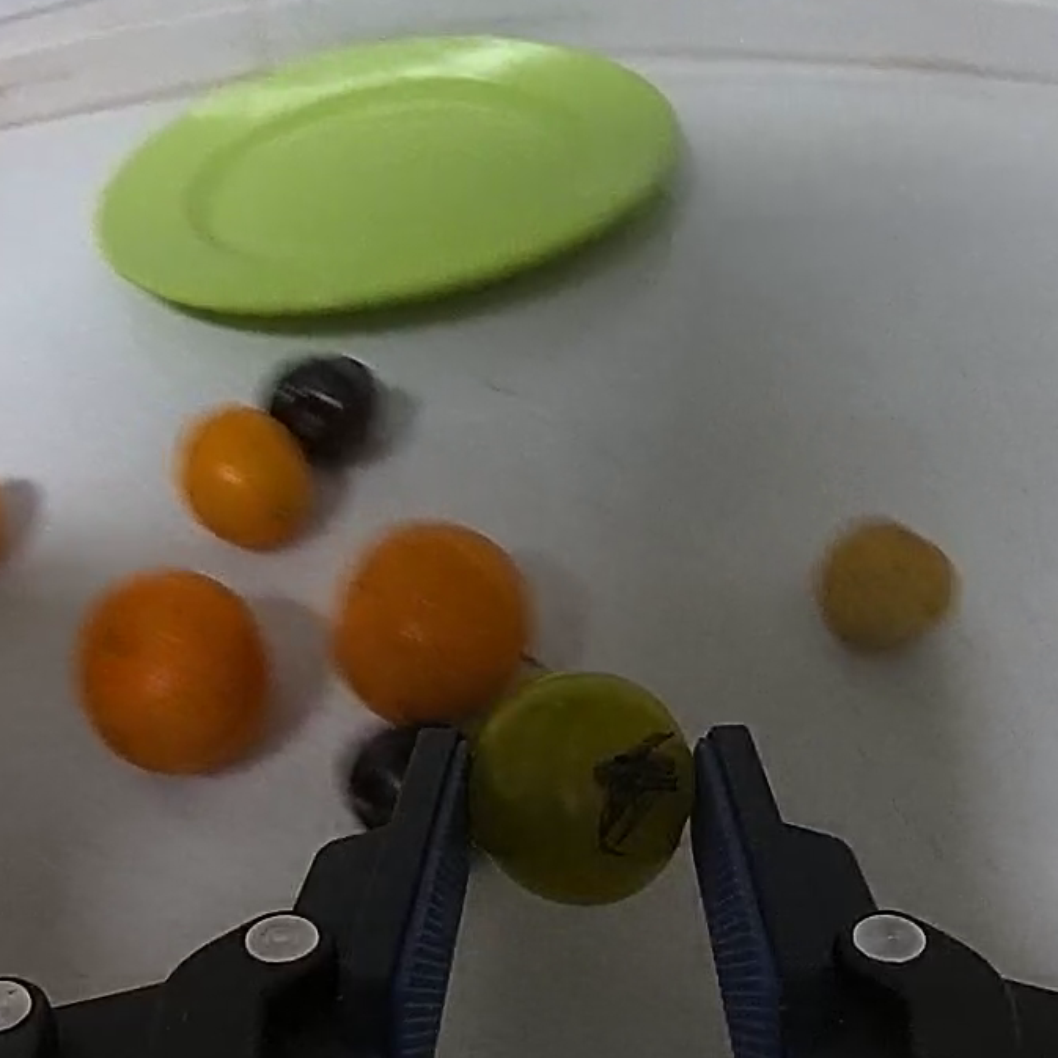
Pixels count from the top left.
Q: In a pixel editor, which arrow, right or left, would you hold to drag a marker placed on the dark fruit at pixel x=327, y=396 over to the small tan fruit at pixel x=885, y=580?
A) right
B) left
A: A) right
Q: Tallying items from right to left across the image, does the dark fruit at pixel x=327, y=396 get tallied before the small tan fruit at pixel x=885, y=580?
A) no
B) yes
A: A) no
